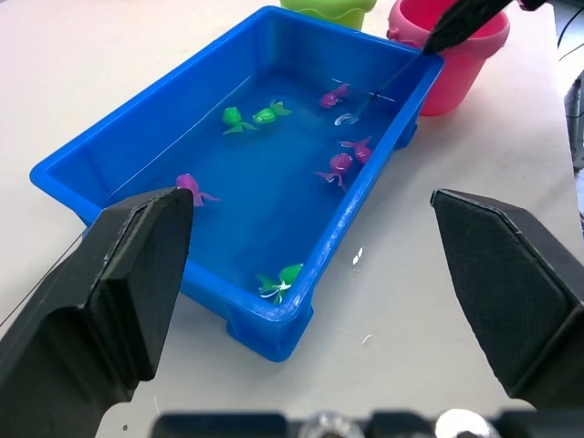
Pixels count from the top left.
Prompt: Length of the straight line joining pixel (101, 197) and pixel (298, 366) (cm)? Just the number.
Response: 19.2

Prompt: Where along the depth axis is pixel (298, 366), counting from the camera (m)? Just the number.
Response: 0.242

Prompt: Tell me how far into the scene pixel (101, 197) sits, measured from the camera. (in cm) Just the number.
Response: 27.4

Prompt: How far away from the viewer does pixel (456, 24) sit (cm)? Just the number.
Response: 30.0

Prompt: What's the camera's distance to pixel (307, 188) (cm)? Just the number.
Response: 31.5

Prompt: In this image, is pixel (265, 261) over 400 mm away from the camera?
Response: No

